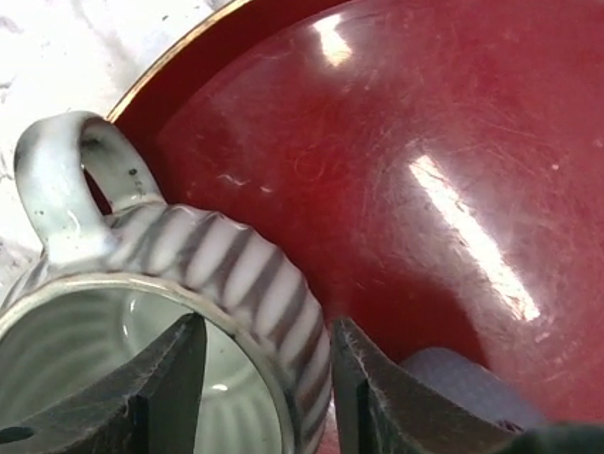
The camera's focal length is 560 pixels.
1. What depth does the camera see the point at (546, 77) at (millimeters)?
185 mm
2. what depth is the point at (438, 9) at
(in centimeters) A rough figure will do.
18 cm
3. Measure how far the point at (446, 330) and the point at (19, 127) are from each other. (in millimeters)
174 mm
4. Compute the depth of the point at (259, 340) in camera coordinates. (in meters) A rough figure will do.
0.13 m
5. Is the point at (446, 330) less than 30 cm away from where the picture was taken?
yes
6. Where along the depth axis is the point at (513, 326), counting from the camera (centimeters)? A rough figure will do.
21 cm
